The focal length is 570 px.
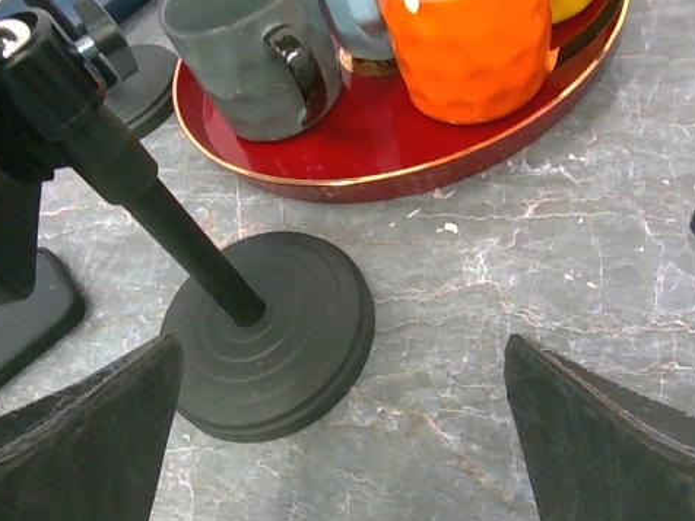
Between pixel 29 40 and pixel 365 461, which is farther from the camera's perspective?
pixel 365 461

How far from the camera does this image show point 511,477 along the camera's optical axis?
0.220 m

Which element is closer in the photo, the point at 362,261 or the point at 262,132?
the point at 362,261

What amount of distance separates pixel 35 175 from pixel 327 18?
0.736ft

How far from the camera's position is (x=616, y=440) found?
8.8 centimetres

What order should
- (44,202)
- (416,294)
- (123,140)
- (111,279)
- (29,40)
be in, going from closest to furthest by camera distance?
(29,40), (123,140), (416,294), (111,279), (44,202)

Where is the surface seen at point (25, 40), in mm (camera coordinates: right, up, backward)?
(-86, 59, -152)

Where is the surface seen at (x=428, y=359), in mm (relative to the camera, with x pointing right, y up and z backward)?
(37, -45, -258)

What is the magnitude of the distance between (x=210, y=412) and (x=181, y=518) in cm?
4.7

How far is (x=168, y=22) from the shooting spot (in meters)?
0.327

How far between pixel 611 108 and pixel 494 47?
3.22 inches

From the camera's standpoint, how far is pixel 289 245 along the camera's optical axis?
0.301 m

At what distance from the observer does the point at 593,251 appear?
0.870 feet

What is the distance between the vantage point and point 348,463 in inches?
9.50

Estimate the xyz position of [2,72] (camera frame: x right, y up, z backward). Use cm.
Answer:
(-9.0, 4.9, -14.9)

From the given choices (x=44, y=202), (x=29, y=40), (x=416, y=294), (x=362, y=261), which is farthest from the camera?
(x=44, y=202)

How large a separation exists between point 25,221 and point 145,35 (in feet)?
1.228

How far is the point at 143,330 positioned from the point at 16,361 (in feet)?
0.249

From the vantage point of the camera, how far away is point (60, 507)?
0.283 feet

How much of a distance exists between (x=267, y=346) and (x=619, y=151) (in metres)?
0.204

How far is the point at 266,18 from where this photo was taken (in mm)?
298

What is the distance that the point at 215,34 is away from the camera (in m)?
0.299

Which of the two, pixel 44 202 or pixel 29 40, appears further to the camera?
pixel 44 202
